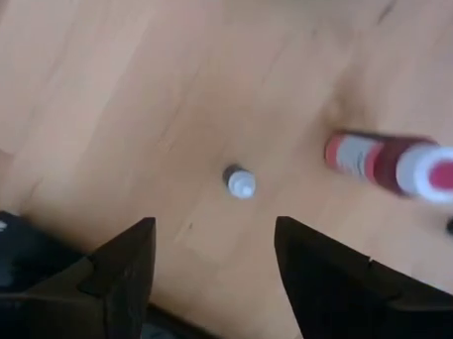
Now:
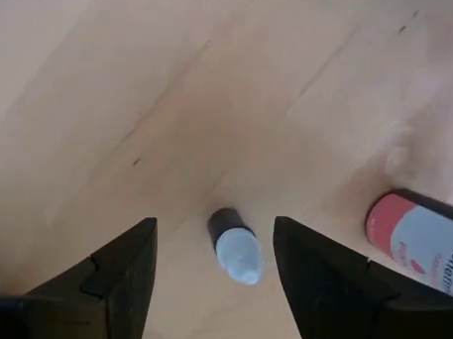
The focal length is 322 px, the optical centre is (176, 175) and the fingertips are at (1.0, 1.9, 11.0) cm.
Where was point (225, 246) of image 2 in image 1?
[233, 182]
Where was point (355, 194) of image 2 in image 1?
[313, 137]
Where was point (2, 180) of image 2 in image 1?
[95, 175]
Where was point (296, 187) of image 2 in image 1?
[274, 140]
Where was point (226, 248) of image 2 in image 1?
[233, 183]
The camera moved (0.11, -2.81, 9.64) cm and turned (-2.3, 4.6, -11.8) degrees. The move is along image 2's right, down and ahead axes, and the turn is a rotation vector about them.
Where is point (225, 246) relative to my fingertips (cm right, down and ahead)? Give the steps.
Same point in image 1: (233, 182)
Lens distortion: small
Without the rotation = (233, 182) rotated by (2.3, -4.6, 11.8) degrees = (206, 178)
Disparity in y = 178 - 246 = -68 px
Pixels from centre = 178 - 175 = 3 px
Depth = (focal length * move down - pixels from centre * move ahead) / disparity = (322 * (-2.81) - 3 * 9.64) / (-68) = (-904.82 - 28.92) / (-68) = -933.74 / (-68) = 13.7 cm
Right of the camera = (x - centre x) * depth / focal length = (225 - 176) * 13.7 / 322 = 2.1 cm
Down from the camera = (y - centre y) * depth / focal length = (246 - 175) * 13.7 / 322 = 3.0 cm
Offset = (right, down, depth) - fingertips = (2.1, 3.0, 13.7) - (1.0, 1.9, 11.0) = (1.1, 1.1, 2.7) cm
Between the fingers? no
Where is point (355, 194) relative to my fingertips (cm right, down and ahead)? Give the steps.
Same point in image 1: (313, 137)
Lens distortion: small
Without the rotation = (313, 137) rotated by (2.3, -4.6, 11.8) degrees = (290, 151)
Disparity in x = 290 - 355 = -65 px
Pixels from centre = 290 - 176 = 114 px
Depth = (focal length * move right - pixels from centre * move ahead) / disparity = (322 * 0.11 - 114 * 9.64) / (-65) = (35.42 - 1098.96) / (-65) = -1063.54 / (-65) = 16.4 cm
Right of the camera = (x - centre x) * depth / focal length = (355 - 176) * 16.4 / 322 = 9.1 cm
Down from the camera = (y - centre y) * depth / focal length = (194 - 175) * 16.4 / 322 = 1.0 cm
Offset = (right, down, depth) - fingertips = (9.1, 1.0, 16.4) - (1.0, 1.9, 11.0) = (8.1, -0.9, 5.4) cm
Between the fingers? no
